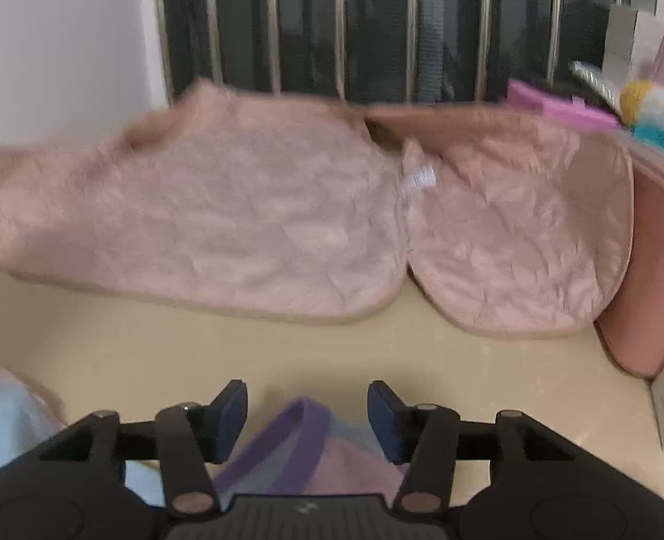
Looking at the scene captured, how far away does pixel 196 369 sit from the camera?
0.787 feet

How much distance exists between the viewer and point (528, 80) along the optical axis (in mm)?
582

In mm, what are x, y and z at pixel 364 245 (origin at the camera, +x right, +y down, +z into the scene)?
(29, -22, 345)

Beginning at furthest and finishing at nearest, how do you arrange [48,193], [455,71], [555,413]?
[455,71], [48,193], [555,413]

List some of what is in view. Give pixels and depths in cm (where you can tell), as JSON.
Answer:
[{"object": "beige table", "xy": [492, 379], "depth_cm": 23.6}, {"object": "pastel purple-trimmed garment", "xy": [310, 446]}, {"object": "quilted pink jacket", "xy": [216, 222], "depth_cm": 38.3}]

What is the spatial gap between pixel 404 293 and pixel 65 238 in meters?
0.369

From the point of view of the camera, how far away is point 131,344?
0.838 feet

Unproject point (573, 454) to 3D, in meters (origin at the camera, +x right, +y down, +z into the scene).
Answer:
(0.051, 0.037, 0.062)

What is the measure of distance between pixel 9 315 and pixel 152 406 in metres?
0.209

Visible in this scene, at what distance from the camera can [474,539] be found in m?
0.043

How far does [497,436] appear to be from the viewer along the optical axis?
0.256 ft

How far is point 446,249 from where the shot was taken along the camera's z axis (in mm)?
337

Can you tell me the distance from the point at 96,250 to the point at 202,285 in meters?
0.149

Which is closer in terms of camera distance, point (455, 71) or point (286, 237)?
point (286, 237)

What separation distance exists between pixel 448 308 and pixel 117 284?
27.5 centimetres

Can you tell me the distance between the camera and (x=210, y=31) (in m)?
0.672

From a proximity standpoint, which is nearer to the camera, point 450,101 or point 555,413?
point 555,413

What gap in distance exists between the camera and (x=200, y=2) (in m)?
0.664
